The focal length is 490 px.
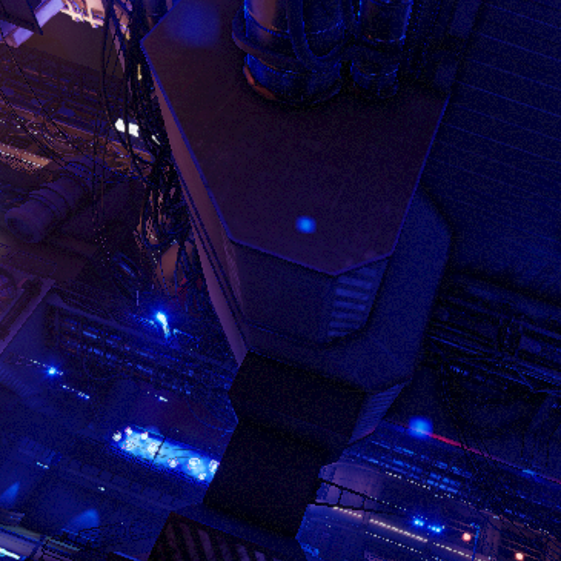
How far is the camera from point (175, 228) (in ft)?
67.8

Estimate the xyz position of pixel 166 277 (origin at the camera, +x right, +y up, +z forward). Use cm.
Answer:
(-1334, 18, 6312)

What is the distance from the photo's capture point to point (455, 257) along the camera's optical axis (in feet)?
46.4

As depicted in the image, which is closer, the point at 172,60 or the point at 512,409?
the point at 172,60

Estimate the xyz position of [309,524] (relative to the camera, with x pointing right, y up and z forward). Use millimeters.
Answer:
(2715, -21597, 42181)

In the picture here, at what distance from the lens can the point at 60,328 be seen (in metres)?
32.3

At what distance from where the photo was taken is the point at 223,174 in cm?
855

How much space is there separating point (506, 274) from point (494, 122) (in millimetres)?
5274

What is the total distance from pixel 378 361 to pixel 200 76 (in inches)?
266

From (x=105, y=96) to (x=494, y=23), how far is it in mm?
9808

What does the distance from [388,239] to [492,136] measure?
4611 millimetres

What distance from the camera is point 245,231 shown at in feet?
26.1

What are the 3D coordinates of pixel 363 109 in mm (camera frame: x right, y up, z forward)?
(1633, 3221, 9427)

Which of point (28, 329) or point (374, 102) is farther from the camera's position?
point (28, 329)

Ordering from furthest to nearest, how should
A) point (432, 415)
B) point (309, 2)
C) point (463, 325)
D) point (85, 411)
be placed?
point (85, 411)
point (432, 415)
point (463, 325)
point (309, 2)

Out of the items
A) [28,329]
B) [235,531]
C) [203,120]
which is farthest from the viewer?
[28,329]

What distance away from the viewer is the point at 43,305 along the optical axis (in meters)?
31.8

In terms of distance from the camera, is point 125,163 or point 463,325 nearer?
point 463,325

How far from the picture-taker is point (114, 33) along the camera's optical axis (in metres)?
14.7

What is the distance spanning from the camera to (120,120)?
216ft

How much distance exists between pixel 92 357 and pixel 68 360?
252 inches

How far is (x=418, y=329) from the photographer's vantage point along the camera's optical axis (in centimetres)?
1162

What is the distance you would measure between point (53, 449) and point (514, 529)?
36.2 meters
